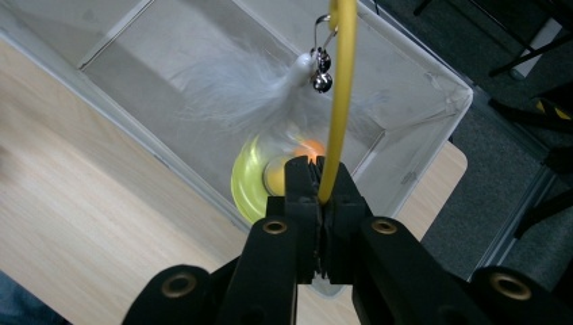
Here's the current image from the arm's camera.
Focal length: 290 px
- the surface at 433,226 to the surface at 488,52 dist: 0.806 m.
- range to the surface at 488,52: 1.280 m.
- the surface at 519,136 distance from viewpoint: 1.257 m.
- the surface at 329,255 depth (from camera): 0.083 m.
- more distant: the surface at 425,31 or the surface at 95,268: The surface at 425,31.
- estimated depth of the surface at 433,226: 1.178 m.
